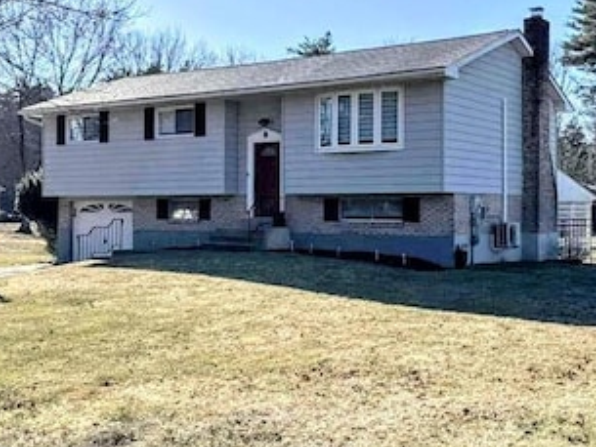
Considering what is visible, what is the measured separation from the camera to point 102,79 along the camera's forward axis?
46489mm

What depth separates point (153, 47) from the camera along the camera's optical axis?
168ft

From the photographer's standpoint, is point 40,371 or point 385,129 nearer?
point 40,371

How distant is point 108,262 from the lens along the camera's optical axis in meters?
20.2

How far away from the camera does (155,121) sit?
23.7m

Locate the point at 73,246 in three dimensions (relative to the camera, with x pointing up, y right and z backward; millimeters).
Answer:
(-754, -7345, -26408)

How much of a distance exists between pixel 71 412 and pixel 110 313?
5.41m

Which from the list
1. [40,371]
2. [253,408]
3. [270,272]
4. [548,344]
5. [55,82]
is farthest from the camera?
[55,82]

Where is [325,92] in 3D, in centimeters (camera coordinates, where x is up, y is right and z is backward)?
(333, 68, -2068)

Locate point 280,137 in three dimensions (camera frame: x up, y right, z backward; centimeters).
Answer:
(231, -48, -2179)

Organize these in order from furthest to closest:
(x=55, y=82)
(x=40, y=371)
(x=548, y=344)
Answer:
(x=55, y=82) → (x=548, y=344) → (x=40, y=371)

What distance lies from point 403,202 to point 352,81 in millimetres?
3222

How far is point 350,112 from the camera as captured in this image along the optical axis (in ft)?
66.7

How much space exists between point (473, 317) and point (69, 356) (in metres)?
6.03

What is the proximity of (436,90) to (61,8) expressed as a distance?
10760 mm

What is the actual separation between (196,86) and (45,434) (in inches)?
717

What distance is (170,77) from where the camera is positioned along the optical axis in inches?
1045

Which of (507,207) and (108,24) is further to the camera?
(507,207)

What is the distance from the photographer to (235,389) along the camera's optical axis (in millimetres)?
7602

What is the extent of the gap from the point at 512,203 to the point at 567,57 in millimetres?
34367

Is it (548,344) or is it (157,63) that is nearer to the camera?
(548,344)

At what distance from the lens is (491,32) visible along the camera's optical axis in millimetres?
22393

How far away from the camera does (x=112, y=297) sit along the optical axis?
1380cm
